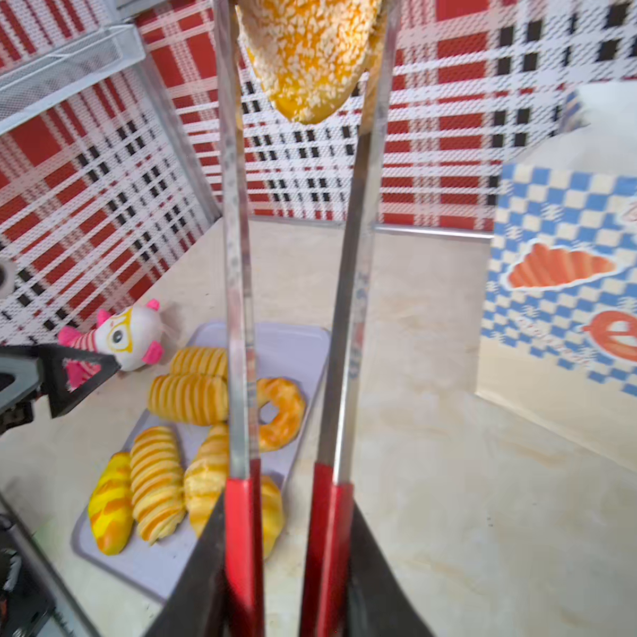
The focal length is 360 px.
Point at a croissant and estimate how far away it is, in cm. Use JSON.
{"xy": [158, 507], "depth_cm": 42.2}
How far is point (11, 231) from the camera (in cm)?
66.2
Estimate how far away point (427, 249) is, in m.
0.64
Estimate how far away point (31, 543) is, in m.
0.49
